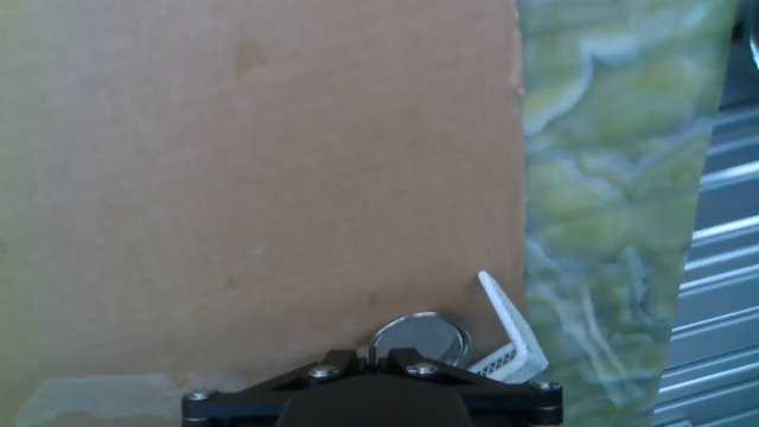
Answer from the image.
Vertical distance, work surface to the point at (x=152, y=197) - 0.0 inches.
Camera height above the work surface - 8.0 inches.
